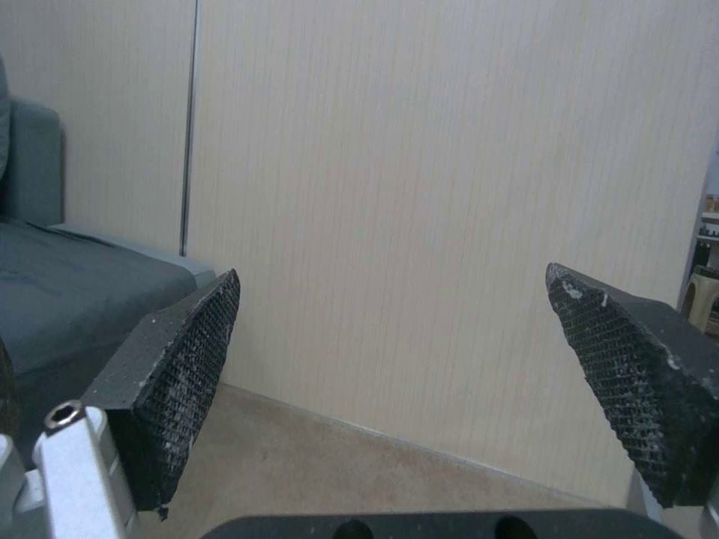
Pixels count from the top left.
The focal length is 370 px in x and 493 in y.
pixel column 110, row 90 camera range (cm): 115.0
viewer distance to pixel column 177, row 75 (cm): 109.3
distant one of pixel column 197, row 189, pixel column 673, row 182: pixel column 197, row 189
pixel column 659, row 114 z distance from camera (cm): 81.6
